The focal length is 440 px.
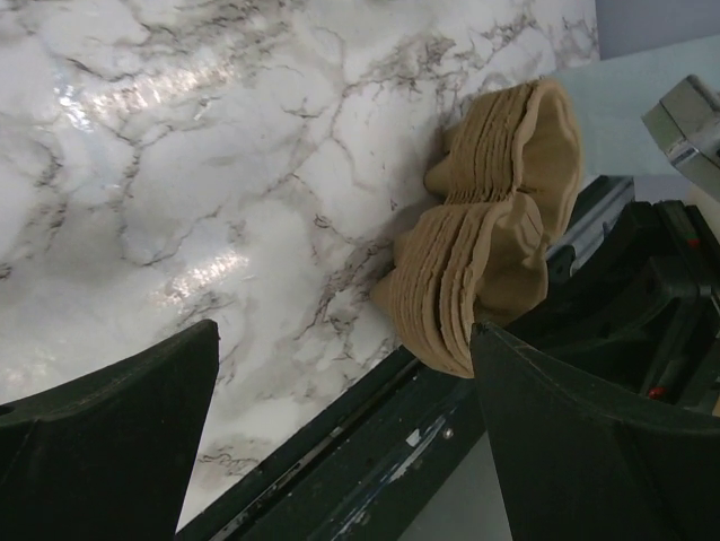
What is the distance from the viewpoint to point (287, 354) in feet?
0.96

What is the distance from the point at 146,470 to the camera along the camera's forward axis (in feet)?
0.33

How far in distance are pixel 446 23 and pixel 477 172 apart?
151 millimetres

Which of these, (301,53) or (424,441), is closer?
(301,53)

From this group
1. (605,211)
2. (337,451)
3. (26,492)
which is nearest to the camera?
(26,492)

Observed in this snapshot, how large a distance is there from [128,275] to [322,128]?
5.92 inches

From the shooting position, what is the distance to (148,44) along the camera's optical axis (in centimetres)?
22.0

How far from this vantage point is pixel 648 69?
395 mm

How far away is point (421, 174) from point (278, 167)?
13.3cm

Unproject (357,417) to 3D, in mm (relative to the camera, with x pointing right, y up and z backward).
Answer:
(-2, -115, -346)

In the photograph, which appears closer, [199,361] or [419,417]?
[199,361]

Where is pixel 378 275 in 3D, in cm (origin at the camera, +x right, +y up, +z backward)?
(1.4, -0.4, -34.0)

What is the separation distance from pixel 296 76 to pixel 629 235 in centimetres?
20.9

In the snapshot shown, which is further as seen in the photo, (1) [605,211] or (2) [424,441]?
(1) [605,211]

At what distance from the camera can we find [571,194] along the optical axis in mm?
343

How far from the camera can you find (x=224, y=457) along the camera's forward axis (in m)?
0.27

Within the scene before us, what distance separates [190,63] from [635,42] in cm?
58.2

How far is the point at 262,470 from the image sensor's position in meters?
0.29

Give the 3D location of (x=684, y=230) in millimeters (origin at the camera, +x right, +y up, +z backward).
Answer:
(145, 18, -195)

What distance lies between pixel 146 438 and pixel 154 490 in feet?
0.05

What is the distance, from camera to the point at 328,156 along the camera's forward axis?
29.9 centimetres

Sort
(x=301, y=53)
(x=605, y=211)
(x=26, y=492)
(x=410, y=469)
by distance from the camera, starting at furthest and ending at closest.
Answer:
1. (x=605, y=211)
2. (x=410, y=469)
3. (x=301, y=53)
4. (x=26, y=492)

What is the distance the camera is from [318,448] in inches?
12.68
